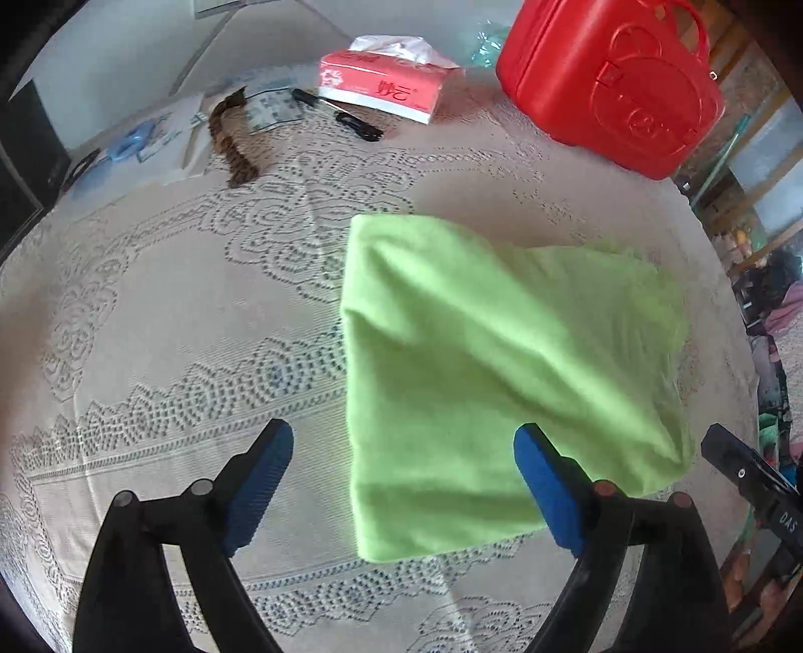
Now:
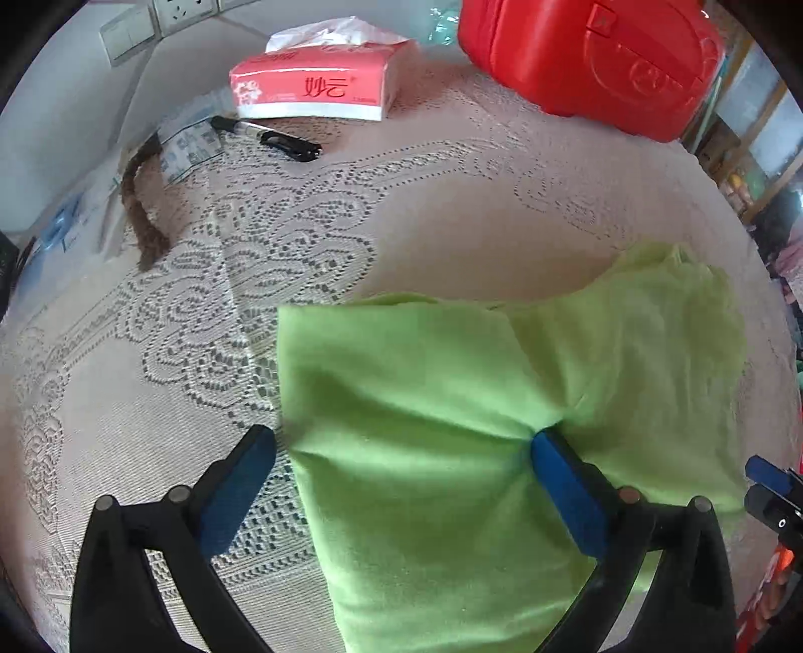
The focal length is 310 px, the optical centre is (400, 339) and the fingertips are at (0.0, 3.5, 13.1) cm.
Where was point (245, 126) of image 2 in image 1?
[323, 103]
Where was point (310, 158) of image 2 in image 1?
[374, 139]
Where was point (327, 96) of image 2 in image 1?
[392, 97]
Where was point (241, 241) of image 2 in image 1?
[319, 183]
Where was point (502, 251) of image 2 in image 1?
[497, 227]
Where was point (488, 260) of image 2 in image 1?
[486, 230]
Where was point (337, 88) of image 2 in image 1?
[401, 93]
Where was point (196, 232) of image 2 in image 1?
[281, 170]
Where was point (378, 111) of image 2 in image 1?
[427, 117]
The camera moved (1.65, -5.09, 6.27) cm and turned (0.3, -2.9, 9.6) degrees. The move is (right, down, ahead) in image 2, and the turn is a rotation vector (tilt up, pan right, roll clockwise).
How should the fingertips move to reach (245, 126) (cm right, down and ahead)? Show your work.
Match in image 1: (323, 103)
Lens distortion: too large to triangulate
Depth: about 16.7 cm
Right of the camera: about -11.5 cm
Down from the camera: about -15.8 cm
From the fingertips = (right, down, depth) - fingertips = (-11.5, -15.8, 16.7) - (0.0, 3.5, 13.1) = (-11.5, -19.3, 3.6) cm
Between the fingers? no
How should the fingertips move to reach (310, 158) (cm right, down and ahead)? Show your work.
Match in image 1: (374, 139)
Lens distortion: large, but it mostly cancels out here
With the camera's turn undone = (374, 139) rotated by (-0.3, 2.9, -9.6) degrees = (357, 148)
Parallax in x = 357 - 310 = 47 px
Pixels from centre = 357 - 400 = -43 px
Depth = (focal length * move right - pixels from centre * move ahead) / parallax = (310 * 1.65 - (-43) * 6.27) / 47 = (511.5 - (-269.61)) / 47 = 781.11 / 47 = 16.6 cm
Right of the camera: about -5.7 cm
Down from the camera: about -11.4 cm
From the fingertips = (right, down, depth) - fingertips = (-5.7, -11.4, 16.6) - (0.0, 3.5, 13.1) = (-5.7, -14.9, 3.5) cm
Between the fingers? no
